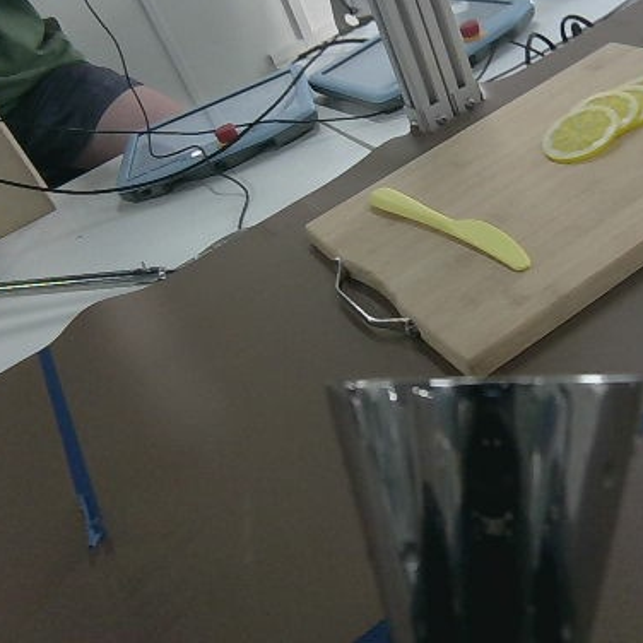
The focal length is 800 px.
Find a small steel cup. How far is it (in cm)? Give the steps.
Pixel: (488, 481)
Opposite edges: (360, 513), (615, 508)
Size in the image = √((615 - 360)² + (513 - 508)²) = 255 px
Real size ≈ 4.0 cm
Distance = focal length × real size / size in the image = 800 × 4.0 / 255 = 12.5 cm
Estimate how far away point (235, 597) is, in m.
0.375
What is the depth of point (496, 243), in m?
0.512
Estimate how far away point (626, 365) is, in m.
0.416
